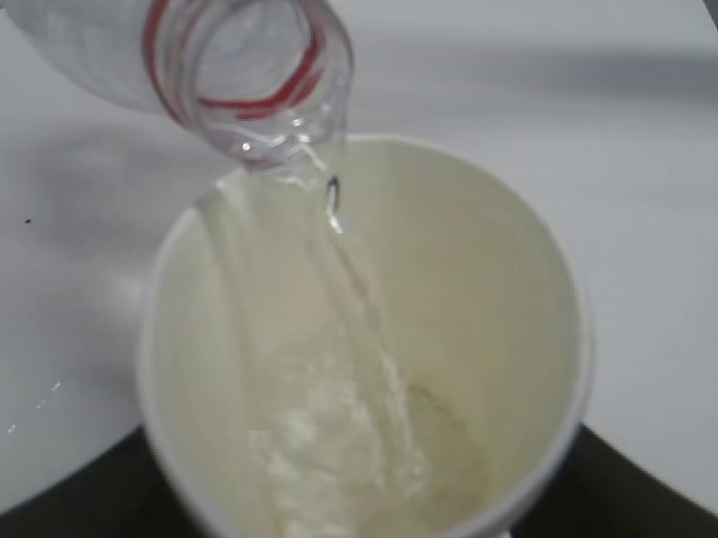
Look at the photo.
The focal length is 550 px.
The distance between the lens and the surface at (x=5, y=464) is 19 cm.
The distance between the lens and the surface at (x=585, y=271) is 23 cm.
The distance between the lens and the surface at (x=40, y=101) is 35 cm.
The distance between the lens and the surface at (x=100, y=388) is 21 cm.
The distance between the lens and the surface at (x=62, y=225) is 27 cm.
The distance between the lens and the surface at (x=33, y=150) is 31 cm.
